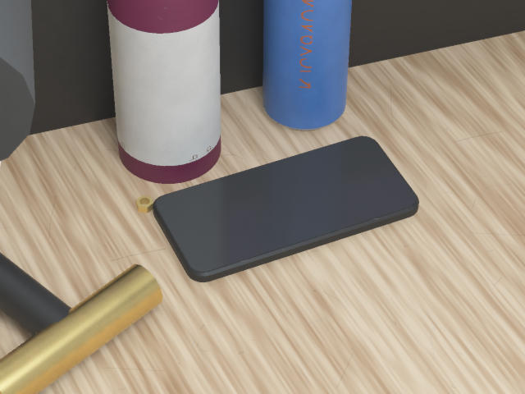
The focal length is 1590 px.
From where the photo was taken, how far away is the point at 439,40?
105.8cm

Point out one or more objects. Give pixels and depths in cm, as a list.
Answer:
- nut (143, 201): 95.3 cm

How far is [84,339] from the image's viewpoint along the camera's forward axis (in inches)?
33.47

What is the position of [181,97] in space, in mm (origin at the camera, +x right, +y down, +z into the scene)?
(-47, -58, 921)

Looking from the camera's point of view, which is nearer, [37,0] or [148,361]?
[148,361]

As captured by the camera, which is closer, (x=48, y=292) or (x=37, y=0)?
(x=48, y=292)

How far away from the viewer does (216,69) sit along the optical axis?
3.056 ft

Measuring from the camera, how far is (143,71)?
35.76 inches

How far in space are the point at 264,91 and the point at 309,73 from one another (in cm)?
4.5

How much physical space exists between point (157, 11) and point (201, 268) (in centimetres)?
14.7

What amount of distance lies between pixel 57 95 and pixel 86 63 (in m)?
0.03

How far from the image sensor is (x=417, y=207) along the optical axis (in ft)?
3.11

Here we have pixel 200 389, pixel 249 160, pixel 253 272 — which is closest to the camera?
pixel 200 389

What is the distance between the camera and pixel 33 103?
20.05 inches

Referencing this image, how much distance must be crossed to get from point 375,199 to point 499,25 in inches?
7.50

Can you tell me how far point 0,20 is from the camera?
50.8cm

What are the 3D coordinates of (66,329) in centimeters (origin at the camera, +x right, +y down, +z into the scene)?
(-10.4, 7.1, 84.8)

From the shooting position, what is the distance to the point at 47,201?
956 millimetres
